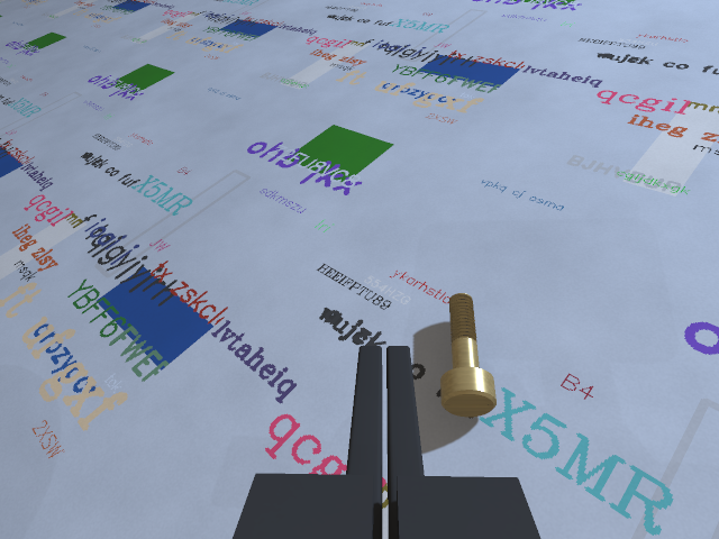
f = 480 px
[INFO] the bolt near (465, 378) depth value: 130 millimetres
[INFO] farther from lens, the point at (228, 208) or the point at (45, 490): the point at (228, 208)
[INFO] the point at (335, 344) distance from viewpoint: 165 millimetres
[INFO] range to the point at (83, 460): 151 millimetres
